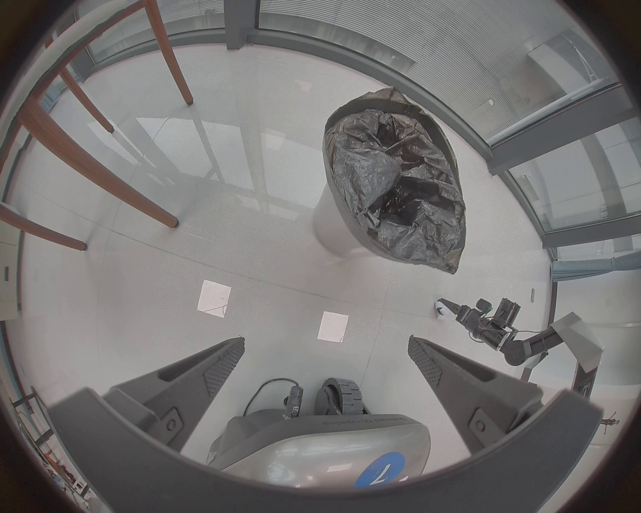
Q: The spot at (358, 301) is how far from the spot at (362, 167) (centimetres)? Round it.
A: 33
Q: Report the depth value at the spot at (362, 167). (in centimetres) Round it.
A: 21
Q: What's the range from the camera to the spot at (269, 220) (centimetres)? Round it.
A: 41
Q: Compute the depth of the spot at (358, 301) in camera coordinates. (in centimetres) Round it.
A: 44
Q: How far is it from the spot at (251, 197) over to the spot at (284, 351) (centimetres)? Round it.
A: 38
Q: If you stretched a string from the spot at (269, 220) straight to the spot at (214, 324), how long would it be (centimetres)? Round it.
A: 28
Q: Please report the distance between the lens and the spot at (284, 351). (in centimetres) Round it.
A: 38
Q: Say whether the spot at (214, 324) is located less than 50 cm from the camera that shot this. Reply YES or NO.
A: YES.
